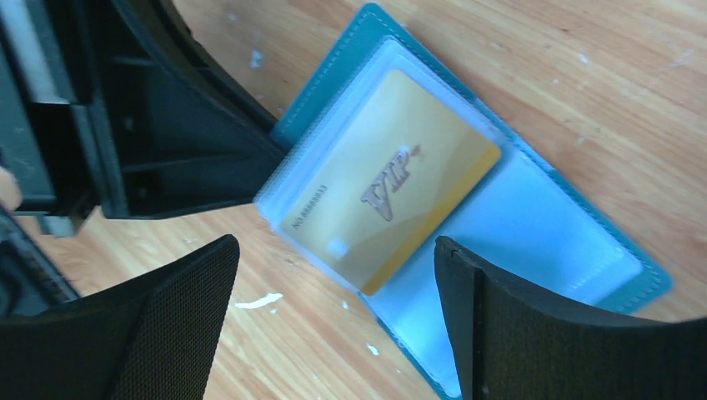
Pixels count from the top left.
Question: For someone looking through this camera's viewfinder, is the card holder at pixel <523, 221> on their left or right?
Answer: Right.

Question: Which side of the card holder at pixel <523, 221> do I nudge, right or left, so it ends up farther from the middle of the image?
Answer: Left.

